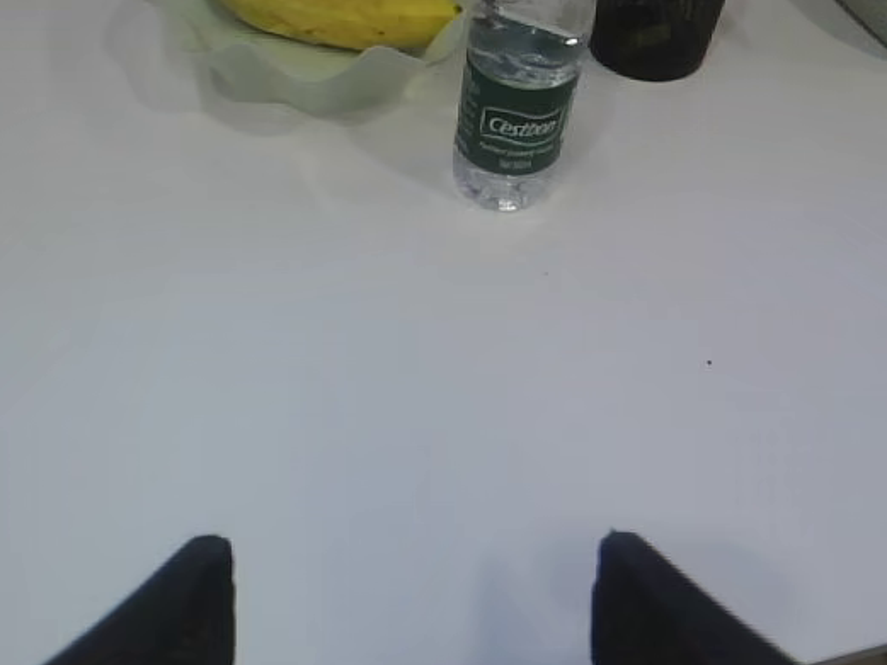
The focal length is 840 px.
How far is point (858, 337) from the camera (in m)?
0.433
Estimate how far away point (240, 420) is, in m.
0.388
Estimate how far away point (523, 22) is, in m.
0.389
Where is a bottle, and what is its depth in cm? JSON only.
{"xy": [528, 36], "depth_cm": 39.2}
